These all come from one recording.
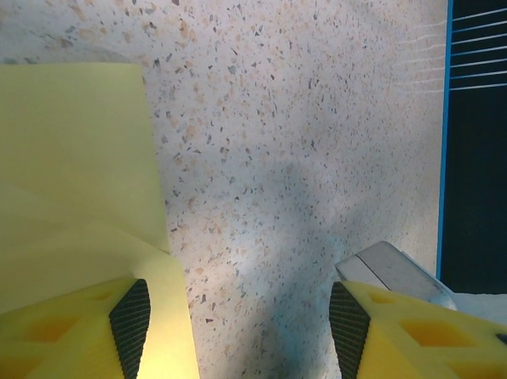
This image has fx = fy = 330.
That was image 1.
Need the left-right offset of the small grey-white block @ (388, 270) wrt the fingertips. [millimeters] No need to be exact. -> right: 53mm
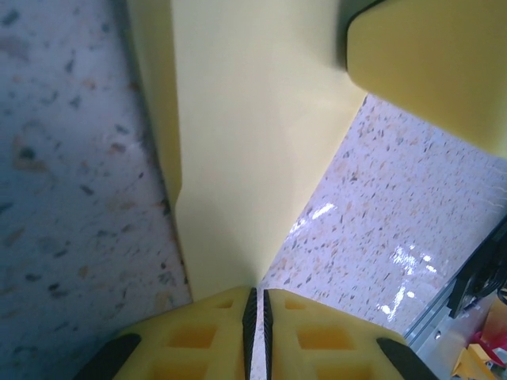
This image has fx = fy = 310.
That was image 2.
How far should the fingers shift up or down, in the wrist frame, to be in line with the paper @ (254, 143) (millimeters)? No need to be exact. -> up: 51mm
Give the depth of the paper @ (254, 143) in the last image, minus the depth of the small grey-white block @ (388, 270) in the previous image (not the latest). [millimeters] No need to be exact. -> -47mm
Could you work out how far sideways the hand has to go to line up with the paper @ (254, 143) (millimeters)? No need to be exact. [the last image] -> left: 1mm
